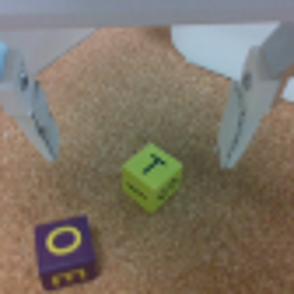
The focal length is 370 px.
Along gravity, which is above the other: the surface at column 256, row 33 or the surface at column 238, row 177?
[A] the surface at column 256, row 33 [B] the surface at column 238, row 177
A

